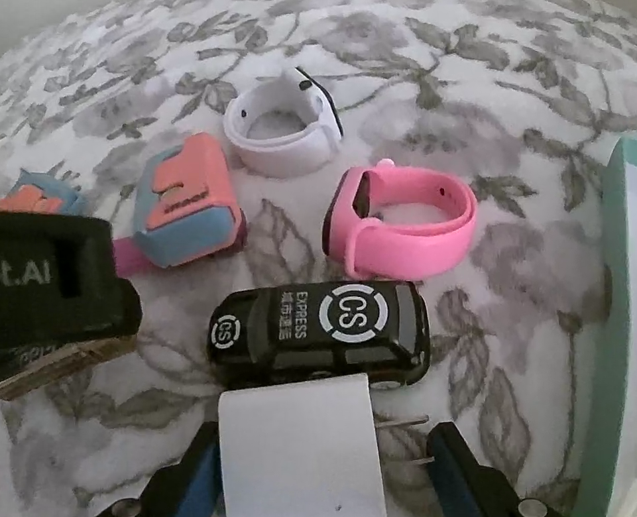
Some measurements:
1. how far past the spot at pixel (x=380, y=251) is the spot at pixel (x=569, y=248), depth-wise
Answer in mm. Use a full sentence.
The difference in camera distance, the spot at pixel (x=569, y=248) minus the spot at pixel (x=380, y=251), is 25 mm.
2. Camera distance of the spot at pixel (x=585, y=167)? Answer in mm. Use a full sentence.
The estimated depth of the spot at pixel (x=585, y=167) from the camera is 160 mm.
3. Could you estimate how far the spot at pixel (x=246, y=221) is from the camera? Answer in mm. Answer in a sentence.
The distance from the camera to the spot at pixel (x=246, y=221) comes out to 169 mm.
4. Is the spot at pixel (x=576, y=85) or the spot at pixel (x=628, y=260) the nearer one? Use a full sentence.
Out of the spot at pixel (x=576, y=85) and the spot at pixel (x=628, y=260), closest to the camera is the spot at pixel (x=628, y=260).
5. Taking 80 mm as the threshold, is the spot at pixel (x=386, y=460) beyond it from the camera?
yes
